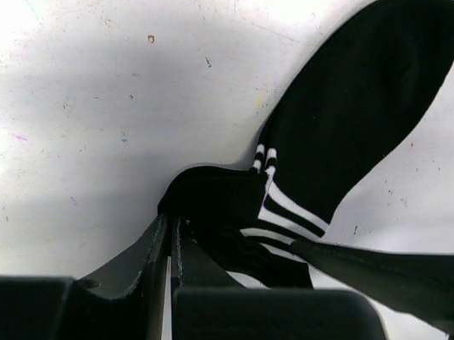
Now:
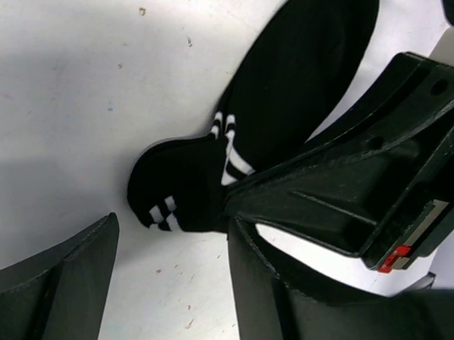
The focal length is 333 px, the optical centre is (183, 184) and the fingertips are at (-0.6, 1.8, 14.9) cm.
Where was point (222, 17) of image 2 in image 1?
[246, 30]
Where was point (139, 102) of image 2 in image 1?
[155, 130]
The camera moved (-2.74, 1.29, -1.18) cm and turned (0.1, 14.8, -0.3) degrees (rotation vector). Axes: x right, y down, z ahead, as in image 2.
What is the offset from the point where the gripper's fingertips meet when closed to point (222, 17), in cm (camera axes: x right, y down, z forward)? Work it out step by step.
Same point in image 1: (246, 30)
Lens distortion: small
With the camera's turn undone = (246, 30) rotated by (-0.1, -14.8, 0.3) degrees = (160, 33)
Shift in x = 160 - 222 = -62 px
Pixels from centre = 160 - 183 = -23 px
Depth = (focal length × move right - pixels from centre × move ahead) / shift = (333 × (-2.74) - (-23) × (-1.18)) / (-62) = (-912.42 - 27.14) / (-62) = -939.56 / (-62) = 15.2 cm
Right of the camera = (x - centre x) × depth / focal length = (222 - 183) × 15.2 / 333 = 1.8 cm
Down from the camera = (y - centre y) × depth / focal length = (17 - 184) × 15.2 / 333 = -7.6 cm
Offset = (right, down, depth) - fingertips = (1.8, -7.6, 15.2) - (-0.6, 1.8, 14.9) = (2.4, -9.4, 0.3) cm
Between the fingers? no
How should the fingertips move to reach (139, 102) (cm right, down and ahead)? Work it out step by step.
Same point in image 1: (155, 130)
Lens distortion: small
With the camera's turn undone = (155, 130) rotated by (-0.1, -14.8, 0.3) degrees = (65, 127)
Shift in x = 65 - 139 = -74 px
Pixels from centre = 65 - 183 = -118 px
Depth = (focal length × move right - pixels from centre × move ahead) / shift = (333 × (-2.74) - (-118) × (-1.18)) / (-74) = (-912.42 - 139.24) / (-74) = -1051.66 / (-74) = 14.2 cm
Right of the camera = (x - centre x) × depth / focal length = (139 - 183) × 14.2 / 333 = -1.9 cm
Down from the camera = (y - centre y) × depth / focal length = (102 - 184) × 14.2 / 333 = -3.5 cm
Offset = (right, down, depth) - fingertips = (-1.9, -3.5, 14.2) - (-0.6, 1.8, 14.9) = (-1.3, -5.3, -0.7) cm
Between the fingers? no
